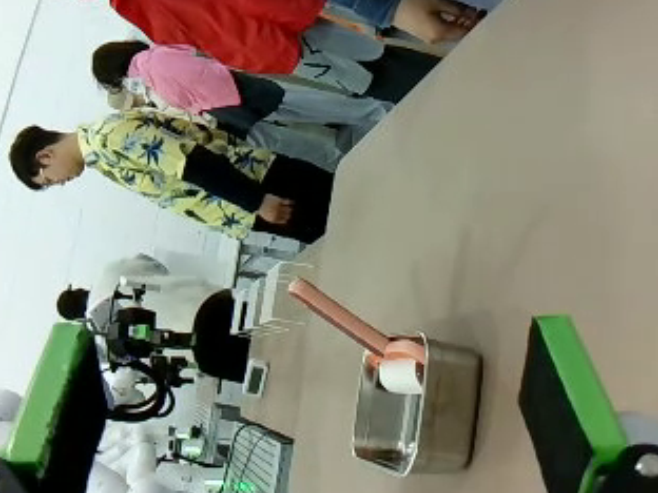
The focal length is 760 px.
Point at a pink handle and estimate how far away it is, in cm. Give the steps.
Position in the image: (361, 333)
Edge pixels: (291, 283), (384, 348)
Size in pixels = sqrt((384 - 291)**2 + (348 - 283)**2) = 113 px
True size ~ 10.7 cm
Distance from the camera = focal length * true size / size in pixels = 760 * 10.7 / 113 = 72.0 cm
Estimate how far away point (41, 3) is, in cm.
465.5
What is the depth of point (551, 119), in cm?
62.1
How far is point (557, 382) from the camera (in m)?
0.129
